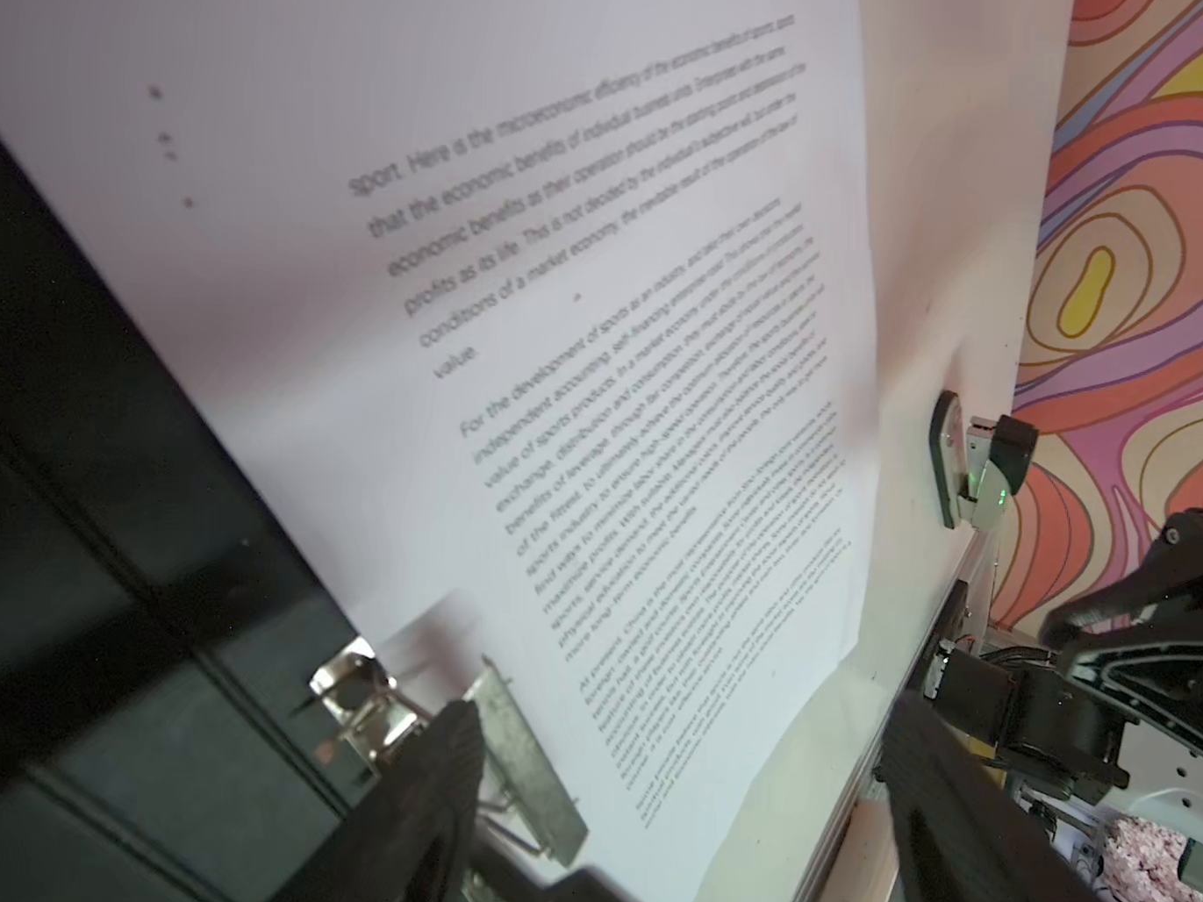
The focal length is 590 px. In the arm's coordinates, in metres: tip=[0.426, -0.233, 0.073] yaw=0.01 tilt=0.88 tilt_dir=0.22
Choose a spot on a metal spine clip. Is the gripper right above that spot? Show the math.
Metal spine clip: pixel (531, 761)
Going straight down, the gripper lands at: (471, 604)
Error right in the picture ≈ 0.012 m
Error up in the picture ≈ -0.051 m
Picture right, in the arm's axes = (cos(yaw), sin(yaw)) = (cos(0.01), sin(0.01)) = (1.000, 0.010)
Picture up, in the arm's axes = (-sin(yaw), cos(yaw)) = (-0.010, 1.000)
Move = error right · picture right + error up · picture up = 0.012 · (1.000, 0.010) + (-0.051) · (-0.010, 1.000) = (0.013, -0.051) m
New position = tip + move = (0.426, -0.233) + (0.013, -0.051) = (0.439, -0.284) m
Distance to move = √(0.013² + (-0.051)²) = 0.053 m
Lined up (within 0.02 m)? 0.053 ≥ 0.02, so no
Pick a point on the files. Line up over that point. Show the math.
Files: pixel (557, 250)
Going straight down, the gripper lands at: (471, 604)
Error right in the picture ≈ 0.028 m
Error up in the picture ≈ 0.068 m
Picture right, in the arm's axes = (cos(yaw), sin(yaw)) = (cos(0.01), sin(0.01)) = (1.000, 0.010)
Picture up, in the arm's axes = (-sin(yaw), cos(yaw)) = (-0.010, 1.000)
Move = error right · picture right + error up · picture up = 0.028 · (1.000, 0.010) + 0.068 · (-0.010, 1.000) = (0.027, 0.068) m
New position = tip + move = (0.426, -0.233) + (0.027, 0.068) = (0.453, -0.165) m
Distance to move = √(0.027² + 0.068²) = 0.073 m
Lined up before moving (within 0.02 m)? 0.073 ≥ 0.02, so no
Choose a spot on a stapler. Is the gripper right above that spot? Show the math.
Stapler: pixel (958, 469)
Going straight down, the gripper lands at: (471, 604)
Error right in the picture ≈ 0.409 m
Error up in the picture ≈ -0.105 m, after correcting for the viewing angle (in raw pixels, the point is above the landing spot)
Picture right, in the arm's axes = (cos(yaw), sin(yaw)) = (cos(0.01), sin(0.01)) = (1.000, 0.010)
Picture up, in the arm's axes = (-sin(yaw), cos(yaw)) = (-0.010, 1.000)
Move = error right · picture right + error up · picture up = 0.409 · (1.000, 0.010) + (-0.105) · (-0.010, 1.000) = (0.410, -0.101) m
New position = tip + move = (0.426, -0.233) + (0.410, -0.101) = (0.836, -0.334) m
Distance to move = √(0.410² + (-0.101)²) = 0.422 m
Lined up (within 0.02 m)? 0.422 ≥ 0.02, so no
